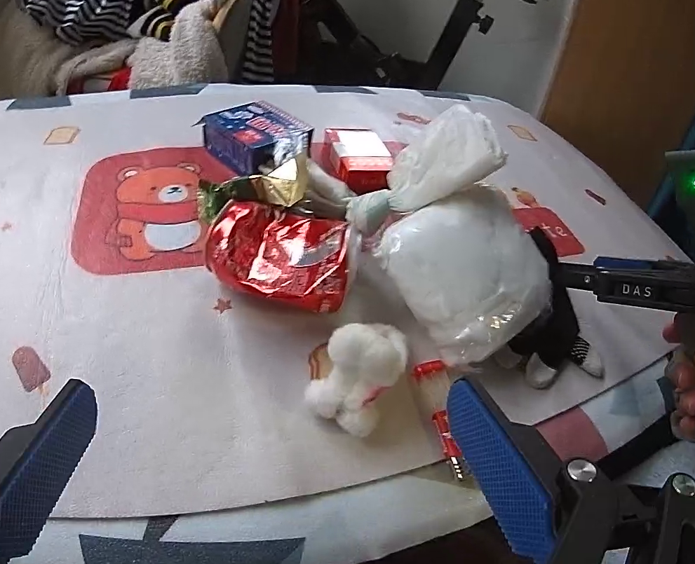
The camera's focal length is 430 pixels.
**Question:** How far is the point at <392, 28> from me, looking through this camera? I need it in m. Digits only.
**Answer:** 1.23

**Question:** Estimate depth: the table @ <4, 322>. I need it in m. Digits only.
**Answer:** 0.23

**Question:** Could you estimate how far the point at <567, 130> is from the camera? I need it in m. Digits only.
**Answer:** 0.72

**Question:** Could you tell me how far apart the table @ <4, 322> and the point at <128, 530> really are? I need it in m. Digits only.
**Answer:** 0.17

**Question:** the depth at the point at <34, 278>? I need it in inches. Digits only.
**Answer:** 10

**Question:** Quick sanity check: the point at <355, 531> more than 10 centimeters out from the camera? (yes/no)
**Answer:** Yes.

